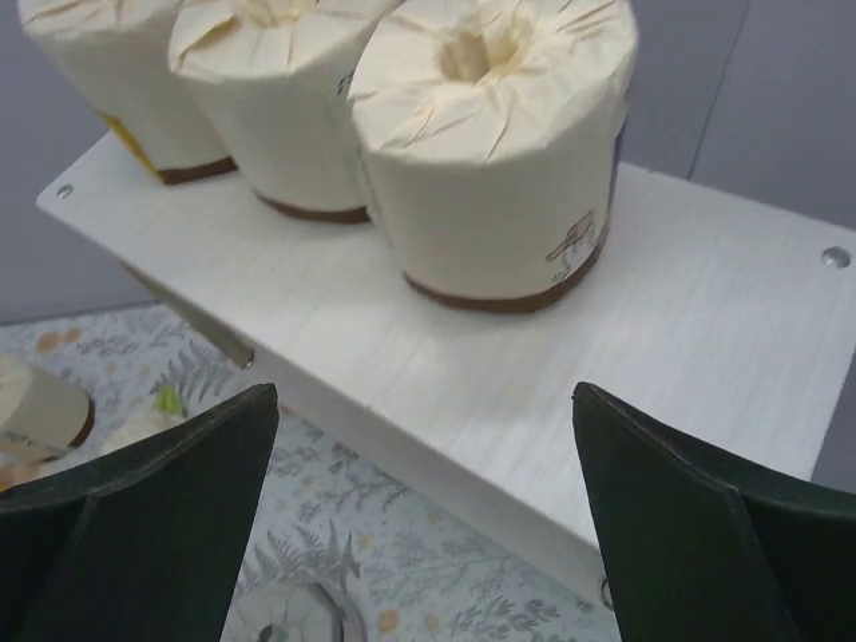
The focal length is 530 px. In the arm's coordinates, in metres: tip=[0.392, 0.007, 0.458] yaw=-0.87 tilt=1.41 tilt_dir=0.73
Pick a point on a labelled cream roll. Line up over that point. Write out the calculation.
Labelled cream roll: at (488, 100)
Going straight down, the gripper lands at: (466, 481)
Error right in the picture ~ 0.026 m
Error up in the picture ~ 0.102 m
Picture right, in the arm's axes = (cos(yaw), sin(yaw)) = (cos(-0.87), sin(-0.87)) = (0.645, -0.764)
Picture up, in the arm's axes = (-sin(yaw), cos(yaw)) = (0.764, 0.645)
Move = error right * picture right + error up * picture up = 0.026 * (0.645, -0.764) + 0.102 * (0.764, 0.645) = (0.095, 0.046) m
Goal = tip + move = (0.392, 0.007) + (0.095, 0.046) = (0.487, 0.053) m
Distance to move = sqrt(0.095**2 + 0.046**2) = 0.106 m
Already lined up (within 0.02 m)? 0.106 >= 0.02, so no
